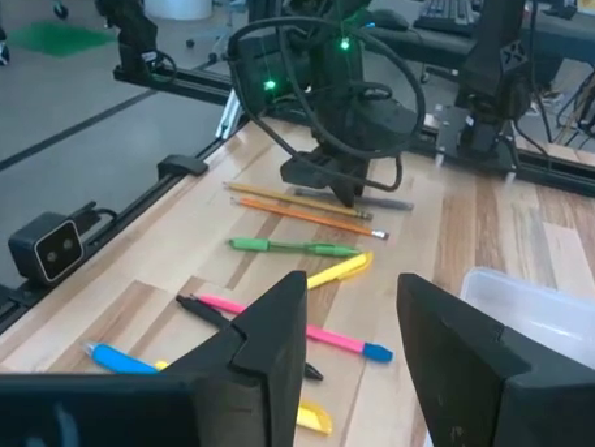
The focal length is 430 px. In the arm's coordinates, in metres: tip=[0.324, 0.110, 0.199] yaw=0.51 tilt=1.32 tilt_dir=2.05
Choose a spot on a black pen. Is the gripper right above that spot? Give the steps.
Black pen: pixel (189, 302)
Going straight down, the gripper lands: below the picture
Error right in the picture ≈ -0.089 m
Error up in the picture ≈ 0.177 m
Picture right, in the arm's axes = (cos(yaw), sin(yaw)) = (cos(0.51), sin(0.51)) = (0.873, 0.488)
Picture up, in the arm's axes = (-sin(yaw), cos(yaw)) = (-0.488, 0.873)
Move = error right × picture right + error up × picture up = -0.089 × (0.873, 0.488) + 0.177 × (-0.488, 0.873) = (-0.164, 0.111) m
New position = tip + move = (0.324, 0.110) + (-0.164, 0.111) = (0.160, 0.221) m
Distance to move = √((-0.164)² + 0.111²) = 0.198 m
Lined up (within 0.02 m)? 0.198 ≥ 0.02, so no
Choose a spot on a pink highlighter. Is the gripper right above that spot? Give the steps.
Pink highlighter: pixel (378, 353)
Going straight down, the gripper lands: below the picture
Error right in the picture ≈ 0.072 m
Error up in the picture ≈ 0.139 m
Picture right, in the arm's axes = (cos(yaw), sin(yaw)) = (cos(0.51), sin(0.51)) = (0.873, 0.488)
Picture up, in the arm's axes = (-sin(yaw), cos(yaw)) = (-0.488, 0.873)
Move = error right × picture right + error up × picture up = 0.072 × (0.873, 0.488) + 0.139 × (-0.488, 0.873) = (-0.005, 0.156) m
New position = tip + move = (0.324, 0.110) + (-0.005, 0.156) = (0.319, 0.266) m
Distance to move = √((-0.005)² + 0.156²) = 0.156 m
Lined up (within 0.02 m)? 0.156 ≥ 0.02, so no
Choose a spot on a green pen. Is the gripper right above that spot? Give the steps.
Green pen: pixel (241, 244)
Going straight down, the gripper lands: below the picture
Error right in the picture ≈ -0.056 m
Error up in the picture ≈ 0.260 m
Picture right, in the arm's axes = (cos(yaw), sin(yaw)) = (cos(0.51), sin(0.51)) = (0.873, 0.488)
Picture up, in the arm's axes = (-sin(yaw), cos(yaw)) = (-0.488, 0.873)
Move = error right × picture right + error up × picture up = -0.056 × (0.873, 0.488) + 0.260 × (-0.488, 0.873) = (-0.176, 0.200) m
New position = tip + move = (0.324, 0.110) + (-0.176, 0.200) = (0.148, 0.310) m
Distance to move = √((-0.176)² + 0.200²) = 0.266 m
Lined up (within 0.02 m)? 0.266 ≥ 0.02, so no
